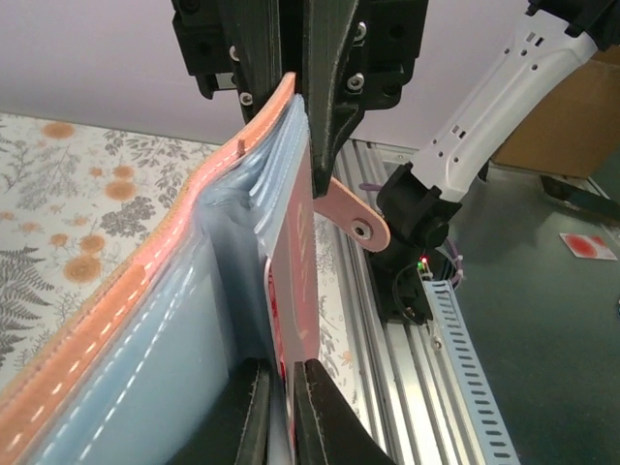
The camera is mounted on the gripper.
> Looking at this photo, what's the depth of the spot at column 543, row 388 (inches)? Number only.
20.6
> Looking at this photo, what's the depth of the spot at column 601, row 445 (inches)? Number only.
19.3
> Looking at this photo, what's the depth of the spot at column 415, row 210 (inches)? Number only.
19.4
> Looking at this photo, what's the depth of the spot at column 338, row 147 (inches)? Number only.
6.3
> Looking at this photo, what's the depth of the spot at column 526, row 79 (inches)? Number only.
16.5
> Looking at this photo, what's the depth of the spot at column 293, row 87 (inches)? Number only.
4.8
